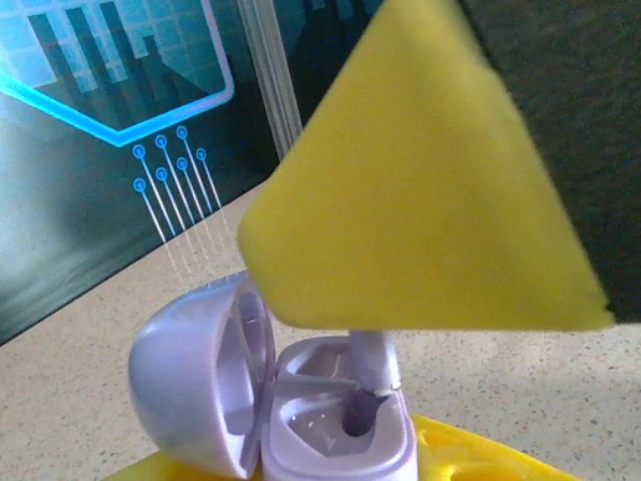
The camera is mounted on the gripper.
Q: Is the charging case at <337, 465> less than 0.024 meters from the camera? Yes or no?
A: No.
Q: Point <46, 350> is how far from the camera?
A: It's 49.3 centimeters away.
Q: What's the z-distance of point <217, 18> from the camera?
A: It's 72.2 centimeters away.
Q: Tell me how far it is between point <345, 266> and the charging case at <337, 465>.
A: Around 2.4 centimeters.
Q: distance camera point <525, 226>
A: Around 3.9 centimeters.
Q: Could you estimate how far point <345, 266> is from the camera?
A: Approximately 5.2 centimeters.
